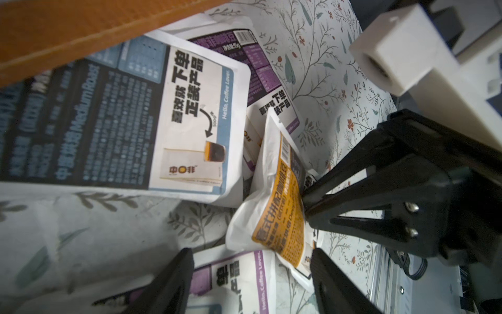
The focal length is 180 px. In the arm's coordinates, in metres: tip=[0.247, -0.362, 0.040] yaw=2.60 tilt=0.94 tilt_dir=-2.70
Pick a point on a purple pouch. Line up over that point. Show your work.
Purple pouch: pixel (239, 280)
Spot straight below the gripper: (238, 252)
Offset right in the image ≈ 0.011 m
Offset up in the image ≈ -0.020 m
Image right, in the arm's axes = (cos(yaw), sin(yaw)) = (cos(2.60), sin(2.60)) = (-0.857, 0.516)
Image up, in the arm's axes = (-sin(yaw), cos(yaw)) = (-0.516, -0.857)
Move = offset right × image right + offset up × image up = 0.011 × (-0.857, 0.516) + (-0.020) × (-0.516, -0.857) = (0.001, 0.023) m
New position = tip + move = (0.247, -0.362) + (0.001, 0.023) = (0.248, -0.339) m
Length of the move = √(0.001² + 0.023²) = 0.023 m
Lined up to begin with (within 0.02 m)? 0.023 ≥ 0.02, so no
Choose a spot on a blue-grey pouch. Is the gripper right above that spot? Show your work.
Blue-grey pouch: pixel (190, 122)
Spot straight below the gripper: (238, 252)
Offset right in the image ≈ -0.035 m
Offset up in the image ≈ 0.068 m
Image right, in the arm's axes = (cos(yaw), sin(yaw)) = (cos(2.60), sin(2.60)) = (-0.857, 0.516)
Image up, in the arm's axes = (-sin(yaw), cos(yaw)) = (-0.516, -0.857)
Move = offset right × image right + offset up × image up = -0.035 × (-0.857, 0.516) + 0.068 × (-0.516, -0.857) = (-0.005, -0.076) m
New position = tip + move = (0.247, -0.362) + (-0.005, -0.076) = (0.242, -0.438) m
Length of the move = √((-0.005)² + (-0.076)²) = 0.076 m
Lined up (within 0.02 m)? 0.076 ≥ 0.02, so no
